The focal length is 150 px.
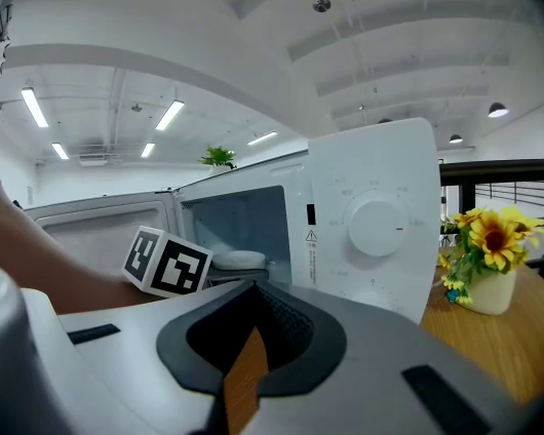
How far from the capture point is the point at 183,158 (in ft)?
12.566

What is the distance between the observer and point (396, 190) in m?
0.084

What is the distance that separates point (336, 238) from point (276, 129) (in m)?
3.893

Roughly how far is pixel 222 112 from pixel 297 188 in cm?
334.0

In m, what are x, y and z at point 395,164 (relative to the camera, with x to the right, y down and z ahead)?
(0.080, -0.032, 0.082)

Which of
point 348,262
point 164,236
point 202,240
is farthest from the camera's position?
point 202,240

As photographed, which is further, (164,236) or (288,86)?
(288,86)

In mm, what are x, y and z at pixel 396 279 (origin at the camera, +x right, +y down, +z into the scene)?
(90, 46, 94)

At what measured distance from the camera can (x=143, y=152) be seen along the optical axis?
310.3cm

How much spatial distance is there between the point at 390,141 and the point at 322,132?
11.190 feet

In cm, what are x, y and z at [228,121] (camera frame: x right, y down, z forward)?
(-94.7, -210.2, 293.0)

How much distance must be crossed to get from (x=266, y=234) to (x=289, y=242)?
1.103 feet

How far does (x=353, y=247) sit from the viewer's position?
0.358ft

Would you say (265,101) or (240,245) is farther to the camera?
(265,101)

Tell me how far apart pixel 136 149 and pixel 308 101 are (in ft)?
14.349

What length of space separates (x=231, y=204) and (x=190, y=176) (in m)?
4.513

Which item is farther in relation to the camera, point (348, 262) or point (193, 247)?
point (193, 247)

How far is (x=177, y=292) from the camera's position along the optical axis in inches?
5.46

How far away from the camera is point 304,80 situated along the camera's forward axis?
7.146ft

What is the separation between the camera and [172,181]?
3.870 metres

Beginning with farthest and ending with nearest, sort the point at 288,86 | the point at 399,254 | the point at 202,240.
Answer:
the point at 288,86
the point at 202,240
the point at 399,254

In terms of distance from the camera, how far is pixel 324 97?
2590 mm

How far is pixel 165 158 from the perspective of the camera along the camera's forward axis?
358.1 centimetres
